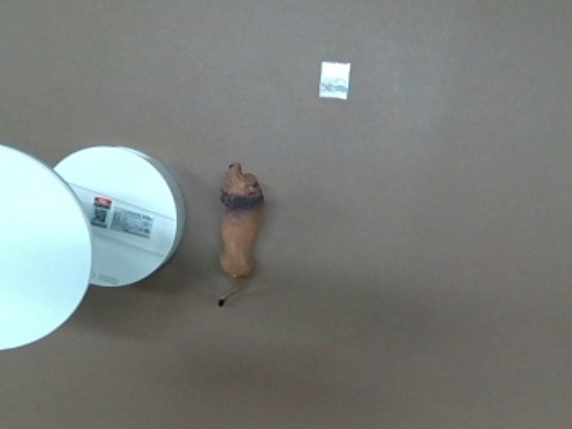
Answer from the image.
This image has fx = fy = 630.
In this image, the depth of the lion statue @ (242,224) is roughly 50 centimeters.
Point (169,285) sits 56 centimeters from the camera.
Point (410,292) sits 56 centimeters from the camera.
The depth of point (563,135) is 54 centimeters.
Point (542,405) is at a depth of 56 centimeters.
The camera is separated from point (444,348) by 56 centimeters.
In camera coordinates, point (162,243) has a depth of 53 centimeters.
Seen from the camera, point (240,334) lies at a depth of 57 centimeters.
